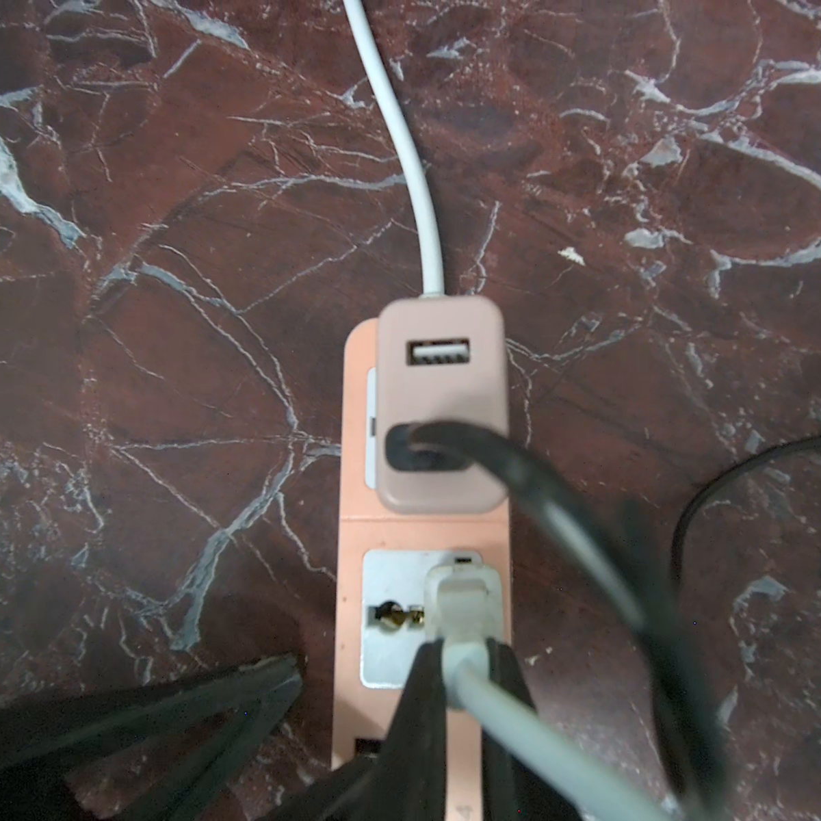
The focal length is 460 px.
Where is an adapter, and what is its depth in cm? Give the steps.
Pixel: (440, 366)
Opposite edges: (377, 405), (507, 405)
Size in the image = 507 - 377 = 130 px
Physical size ~ 2.5 cm
Distance from the camera = focal length * physical size / size in the image = 460 * 2.5 / 130 = 8.8 cm
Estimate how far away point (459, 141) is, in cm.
17.9
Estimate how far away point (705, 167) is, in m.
0.17
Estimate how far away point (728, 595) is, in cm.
14.7
